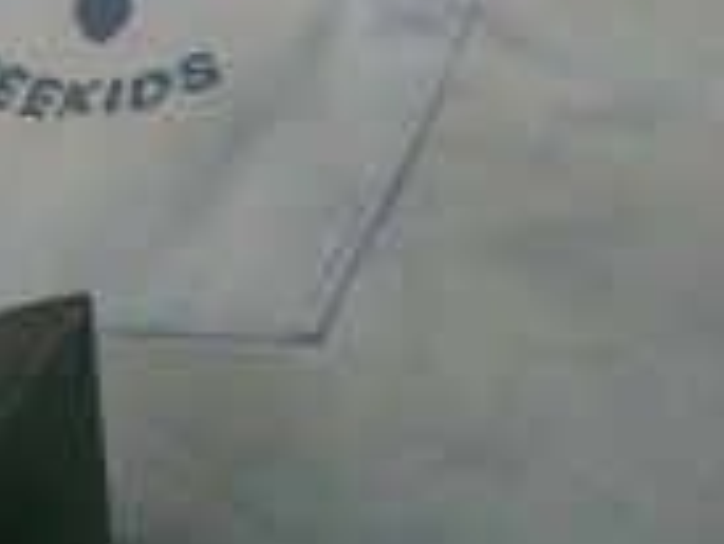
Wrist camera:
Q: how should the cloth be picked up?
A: pinch an edge gently and lift slowly
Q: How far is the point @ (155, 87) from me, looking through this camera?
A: 13.0 cm
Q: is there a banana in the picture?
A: no, there's no banana in view.
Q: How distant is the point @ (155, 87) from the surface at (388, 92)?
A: 2.6 cm
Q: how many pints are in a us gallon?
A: there are 8 pints in a us gallon.
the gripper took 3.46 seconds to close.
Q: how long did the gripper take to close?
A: it took 3.46 seconds.
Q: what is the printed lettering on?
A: the pale fabric
